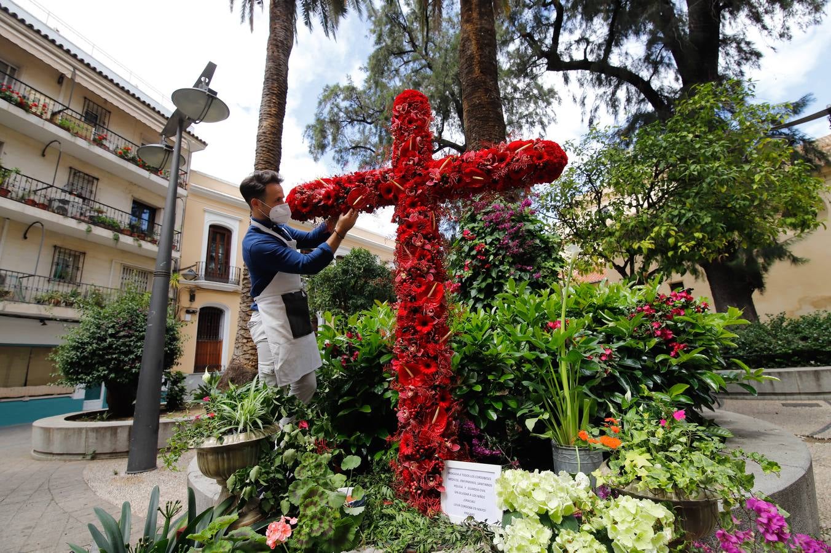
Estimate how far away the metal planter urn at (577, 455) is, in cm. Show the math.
Edges: (551, 451), (603, 460)
Real size ≈ 25.8 cm
Size in pixels = √((603 - 551)² + (460 - 451)²) = 53 px
Focal length ≈ 390 px
Distance = focal length × real size / size in pixels = 390 × 25.8 / 53 = 189.8 cm
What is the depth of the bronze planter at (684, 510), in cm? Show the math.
Edges: (616, 491), (717, 502)
Real size ≈ 36.6 cm
Size in pixels = √((717 - 616)² + (502 - 491)²) = 102 px
Distance = focal length × real size / size in pixels = 390 × 36.6 / 102 = 139.9 cm
